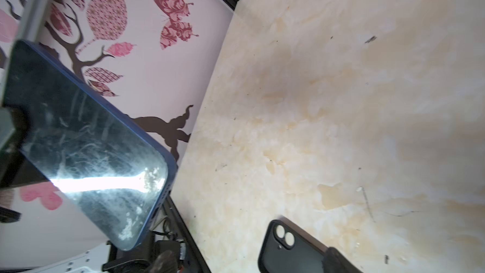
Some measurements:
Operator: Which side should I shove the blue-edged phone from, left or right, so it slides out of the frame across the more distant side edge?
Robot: Left.
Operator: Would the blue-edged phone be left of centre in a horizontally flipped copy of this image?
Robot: No.
